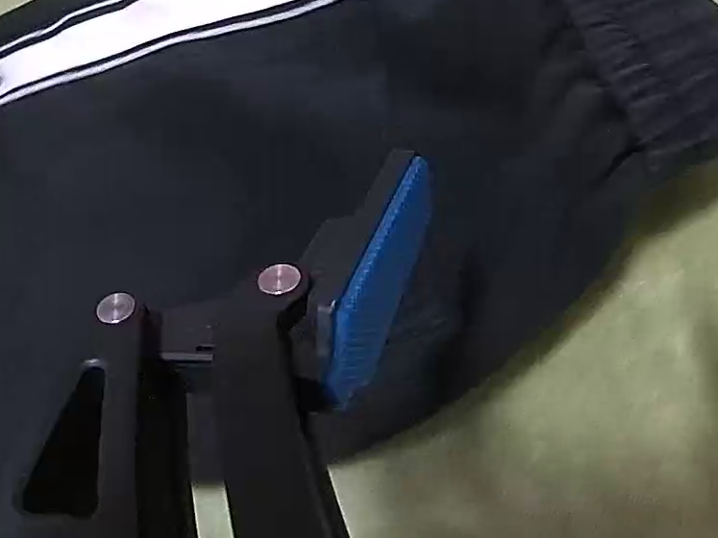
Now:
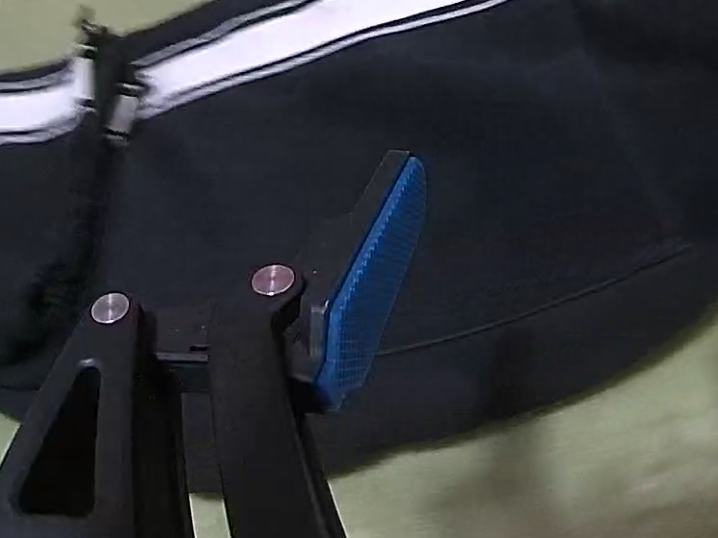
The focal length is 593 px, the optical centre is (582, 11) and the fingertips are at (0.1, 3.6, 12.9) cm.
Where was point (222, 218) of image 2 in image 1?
[44, 220]
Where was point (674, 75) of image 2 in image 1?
[467, 110]
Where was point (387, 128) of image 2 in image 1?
[180, 143]
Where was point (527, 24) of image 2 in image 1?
[326, 38]
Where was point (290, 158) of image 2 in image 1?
[94, 167]
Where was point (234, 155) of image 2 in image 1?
[49, 158]
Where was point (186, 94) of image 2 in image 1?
[19, 90]
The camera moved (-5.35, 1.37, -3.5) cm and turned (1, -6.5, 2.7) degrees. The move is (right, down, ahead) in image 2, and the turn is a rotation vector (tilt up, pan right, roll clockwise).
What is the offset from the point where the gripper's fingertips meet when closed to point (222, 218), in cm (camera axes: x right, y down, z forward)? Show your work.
Match in image 1: (44, 220)
Lens distortion: too large to triangulate
Estimated depth: about 21.2 cm
Right of the camera: about -15.7 cm
Down from the camera: about 9.1 cm
Offset = (right, down, depth) - fingertips = (-15.7, 9.1, 21.2) - (0.1, 3.6, 12.9) = (-15.8, 5.5, 8.3) cm
Between the fingers? no
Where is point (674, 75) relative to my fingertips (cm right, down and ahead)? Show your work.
Match in image 1: (467, 110)
Lens distortion: small
Without the rotation = (467, 110) rotated by (-1, 6.5, -2.7) degrees = (540, 123)
Parallax in x = 540 - 674 = -134 px
Pixels from centre = 540 - 582 = -42 px
Depth = (focal length * move right - pixels from centre * move ahead) / parallax = (593 * (-5.35) - (-42) * (-3.5)) / (-134) = (-3172.55 - 147) / (-134) = -3319.55 / (-134) = 24.8 cm
Right of the camera = (x - centre x) * depth / focal length = (674 - 582) * 24.8 / 593 = 3.8 cm
Down from the camera = (y - centre y) * depth / focal length = (75 - 11) * 24.8 / 593 = 2.7 cm
Offset = (right, down, depth) - fingertips = (3.8, 2.7, 24.8) - (0.1, 3.6, 12.9) = (3.7, -0.9, 11.9) cm
Between the fingers? no
